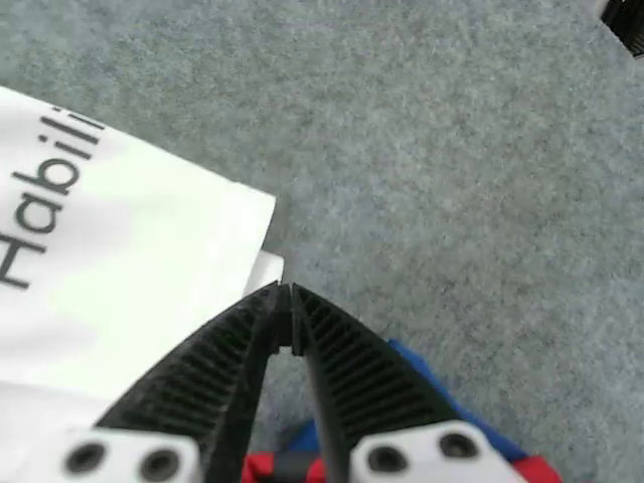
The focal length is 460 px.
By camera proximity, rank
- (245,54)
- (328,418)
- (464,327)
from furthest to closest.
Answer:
(464,327), (245,54), (328,418)

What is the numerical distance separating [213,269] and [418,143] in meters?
0.112

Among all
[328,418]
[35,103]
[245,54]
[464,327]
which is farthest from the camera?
[464,327]

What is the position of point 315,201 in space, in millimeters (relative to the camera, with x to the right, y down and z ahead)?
(0, -16, 206)

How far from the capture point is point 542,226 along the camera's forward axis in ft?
0.775

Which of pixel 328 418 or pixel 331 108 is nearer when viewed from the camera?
pixel 328 418

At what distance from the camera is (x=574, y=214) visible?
9.48 inches

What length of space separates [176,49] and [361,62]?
0.267 ft

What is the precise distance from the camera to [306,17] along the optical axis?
0.669 feet

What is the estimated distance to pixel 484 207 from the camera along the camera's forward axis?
0.228 m

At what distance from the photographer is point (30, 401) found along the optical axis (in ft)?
0.560

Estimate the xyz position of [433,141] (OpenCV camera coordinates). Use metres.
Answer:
(0.056, -0.046, 0.220)

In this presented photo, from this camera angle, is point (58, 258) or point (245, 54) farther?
point (245, 54)

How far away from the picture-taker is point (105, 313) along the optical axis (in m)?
0.178

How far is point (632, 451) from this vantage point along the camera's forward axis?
0.253 m

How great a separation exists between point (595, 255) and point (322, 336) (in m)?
0.199

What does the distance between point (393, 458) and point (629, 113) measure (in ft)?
0.840

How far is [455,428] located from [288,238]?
0.434ft

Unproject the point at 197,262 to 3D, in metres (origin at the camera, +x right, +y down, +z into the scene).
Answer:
(-0.049, 0.010, 0.189)

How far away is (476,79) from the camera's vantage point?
22.5 centimetres

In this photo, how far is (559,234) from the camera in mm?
239

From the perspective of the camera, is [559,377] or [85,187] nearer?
[85,187]
